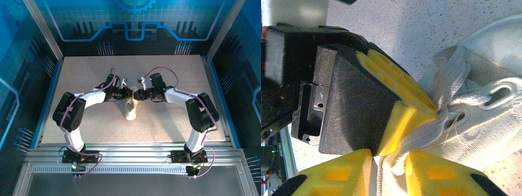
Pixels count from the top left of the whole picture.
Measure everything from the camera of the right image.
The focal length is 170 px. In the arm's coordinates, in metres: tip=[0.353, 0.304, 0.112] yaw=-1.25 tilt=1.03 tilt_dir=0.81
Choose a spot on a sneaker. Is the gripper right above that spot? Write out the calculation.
Sneaker: pixel (487, 132)
Spot straight below the gripper: (386, 156)
Gap right in the image ≈ 0.045 m
Gap up in the image ≈ 0.015 m
Image right, in the arm's axes = (cos(yaw), sin(yaw)) = (cos(-1.25), sin(-1.25)) = (0.315, -0.949)
Image up, in the arm's axes = (-sin(yaw), cos(yaw)) = (0.949, 0.315)
Move = gap right · image right + gap up · image up = 0.045 · (0.315, -0.949) + 0.015 · (0.949, 0.315) = (0.028, -0.038) m
Target = tip + move = (0.353, 0.304) + (0.028, -0.038) = (0.381, 0.266) m
Distance to move = √(0.028² + (-0.038)²) = 0.047 m
Lined up (within 0.02 m)? 0.047 ≥ 0.02, so no
